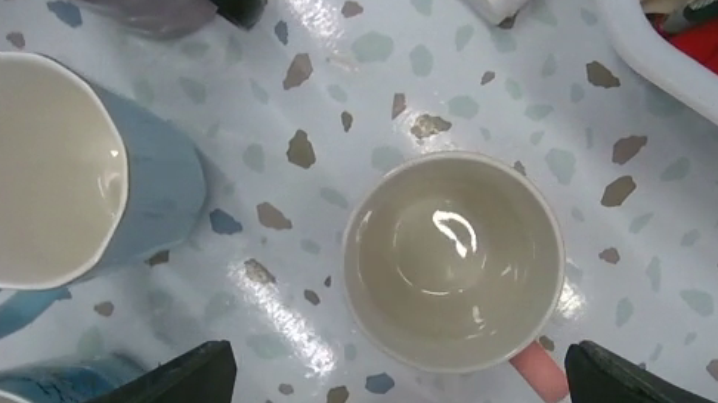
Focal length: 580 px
1. how far left-right is the light blue cup seen at (55, 183) relative to the hand
15.8 cm left.
2. Please find the distance between the tan mug seen at (455, 254) and the gripper's fingertips.
~17.0 cm.
3. Quick check: fingertips to the light blue cup seen at (55, 183), along the approach axis, how far?
~12.2 cm.
